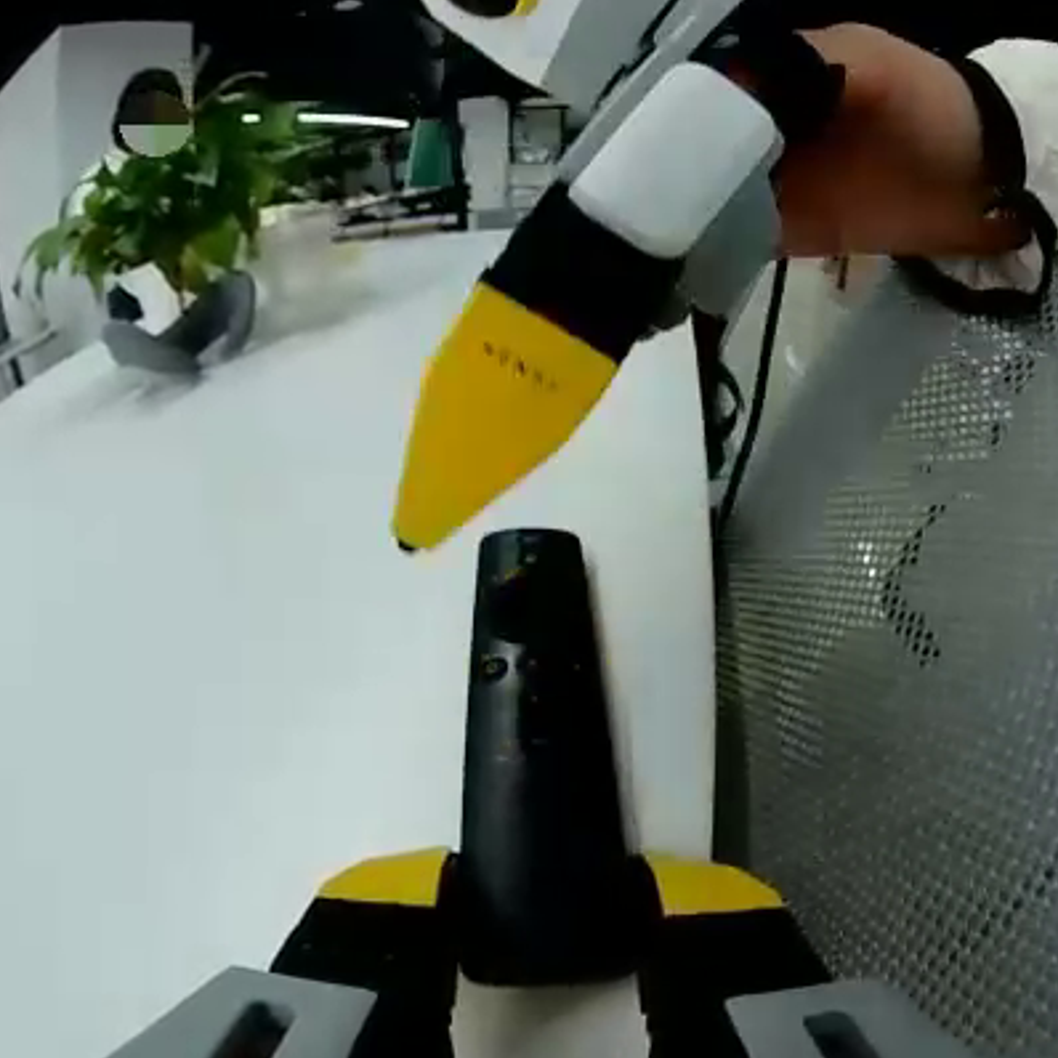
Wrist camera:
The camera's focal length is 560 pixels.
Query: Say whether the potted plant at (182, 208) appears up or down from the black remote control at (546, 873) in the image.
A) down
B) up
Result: B
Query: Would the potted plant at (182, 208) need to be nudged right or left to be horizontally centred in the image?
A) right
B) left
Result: A
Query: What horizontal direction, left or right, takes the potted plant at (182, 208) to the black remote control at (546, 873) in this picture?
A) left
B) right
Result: B
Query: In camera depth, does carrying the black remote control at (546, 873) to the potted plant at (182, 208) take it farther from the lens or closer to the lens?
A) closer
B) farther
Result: B
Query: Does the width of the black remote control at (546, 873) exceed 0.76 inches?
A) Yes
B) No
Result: A
